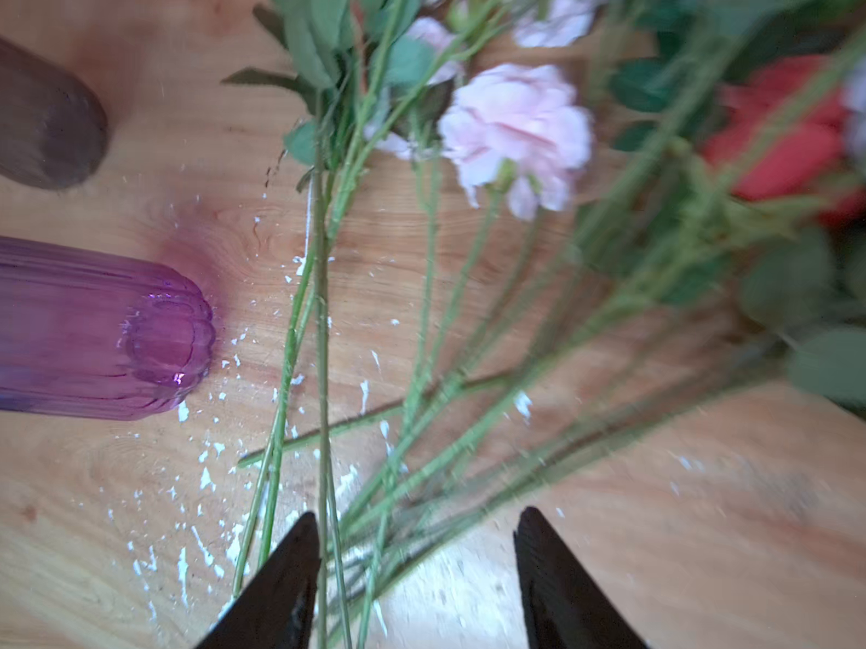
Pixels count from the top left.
Input: To bring the red rose to the pink bloom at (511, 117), should the robot move it toward the left or the right side of the image?
Output: Left.
Input: moving the gripper 200 mm forward: do the fingertips end up past the pink bloom? Return a boolean.
Output: True
Input: would the gripper's fingertips end up short of the red rose after going 200 mm forward? Return a boolean.
Output: False
